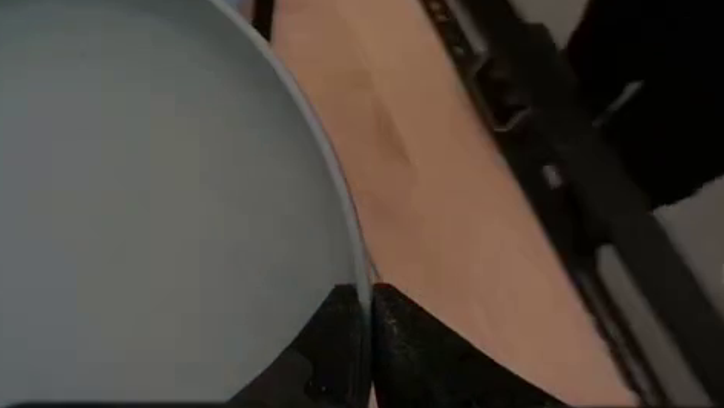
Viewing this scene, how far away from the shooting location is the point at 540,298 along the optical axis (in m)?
0.279

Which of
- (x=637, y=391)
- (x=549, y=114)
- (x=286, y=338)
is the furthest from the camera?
(x=549, y=114)

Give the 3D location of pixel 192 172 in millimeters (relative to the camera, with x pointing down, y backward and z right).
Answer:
(-8, -127, -44)

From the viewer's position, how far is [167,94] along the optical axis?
127 mm

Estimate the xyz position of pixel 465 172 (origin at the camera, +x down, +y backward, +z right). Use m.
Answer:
(-0.018, -0.299, 0.060)

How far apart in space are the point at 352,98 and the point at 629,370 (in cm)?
21.7

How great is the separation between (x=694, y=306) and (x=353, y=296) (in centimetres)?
28.3

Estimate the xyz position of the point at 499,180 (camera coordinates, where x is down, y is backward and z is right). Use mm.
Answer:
(-14, -302, 81)

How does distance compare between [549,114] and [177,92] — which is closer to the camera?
[177,92]

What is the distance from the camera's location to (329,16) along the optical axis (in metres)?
0.322

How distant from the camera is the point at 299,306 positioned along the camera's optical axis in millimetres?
120

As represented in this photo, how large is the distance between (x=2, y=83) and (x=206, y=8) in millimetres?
64

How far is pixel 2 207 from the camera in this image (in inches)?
5.21

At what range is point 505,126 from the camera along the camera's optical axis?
1.034ft

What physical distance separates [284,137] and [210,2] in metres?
0.038

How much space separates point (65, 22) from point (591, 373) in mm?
282

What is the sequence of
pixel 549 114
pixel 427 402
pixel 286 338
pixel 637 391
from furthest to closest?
pixel 549 114, pixel 637 391, pixel 286 338, pixel 427 402

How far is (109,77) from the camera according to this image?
12.9cm

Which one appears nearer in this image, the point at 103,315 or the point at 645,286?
the point at 103,315

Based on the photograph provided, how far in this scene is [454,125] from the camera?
31.0cm

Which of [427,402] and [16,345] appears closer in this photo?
[427,402]

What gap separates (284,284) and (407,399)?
54 millimetres

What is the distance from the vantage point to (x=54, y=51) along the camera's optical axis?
0.130m
